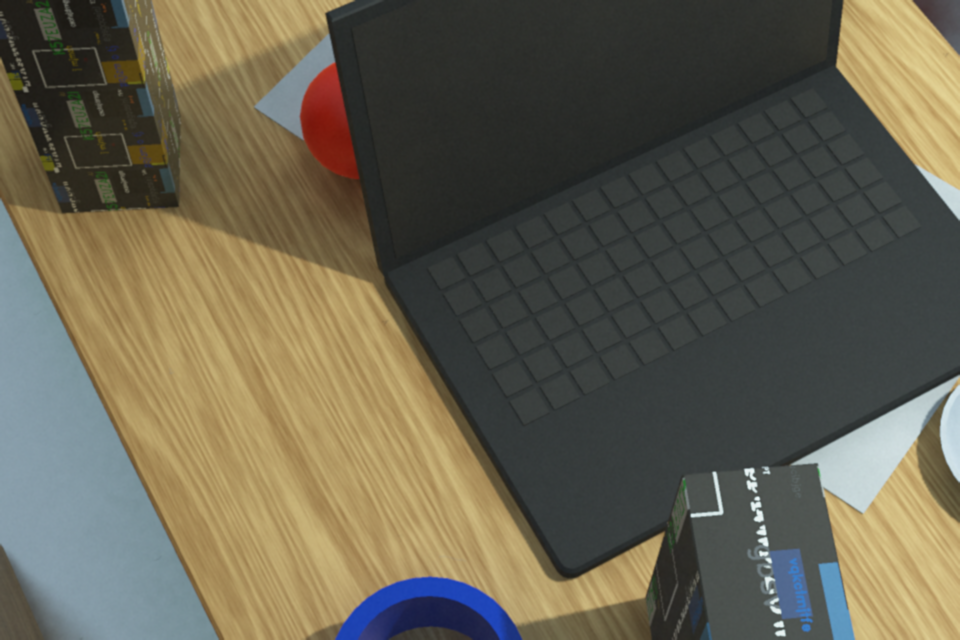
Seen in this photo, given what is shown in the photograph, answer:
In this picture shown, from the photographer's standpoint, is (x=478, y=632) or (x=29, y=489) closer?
(x=478, y=632)

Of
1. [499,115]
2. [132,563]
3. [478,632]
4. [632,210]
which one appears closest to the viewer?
[478,632]

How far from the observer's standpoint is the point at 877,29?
40.95 inches

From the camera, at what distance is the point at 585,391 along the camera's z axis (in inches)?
35.61

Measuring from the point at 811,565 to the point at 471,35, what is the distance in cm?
32.0

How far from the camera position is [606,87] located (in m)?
0.922

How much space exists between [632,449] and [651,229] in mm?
138

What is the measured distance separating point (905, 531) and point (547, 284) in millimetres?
236

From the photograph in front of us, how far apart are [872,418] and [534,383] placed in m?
0.185

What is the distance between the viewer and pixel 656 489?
2.883 ft

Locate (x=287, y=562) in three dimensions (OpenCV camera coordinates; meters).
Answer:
(-0.101, 0.127, 0.870)

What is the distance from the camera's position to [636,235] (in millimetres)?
952

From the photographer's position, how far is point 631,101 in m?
0.940

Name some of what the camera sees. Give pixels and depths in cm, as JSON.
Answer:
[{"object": "laptop", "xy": [643, 241], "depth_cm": 95.0}]

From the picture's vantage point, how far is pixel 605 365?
0.912m

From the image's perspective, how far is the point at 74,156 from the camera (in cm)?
91.9

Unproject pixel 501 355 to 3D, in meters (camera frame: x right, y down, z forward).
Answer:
(0.012, 0.020, 0.914)

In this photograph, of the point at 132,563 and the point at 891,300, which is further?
the point at 132,563
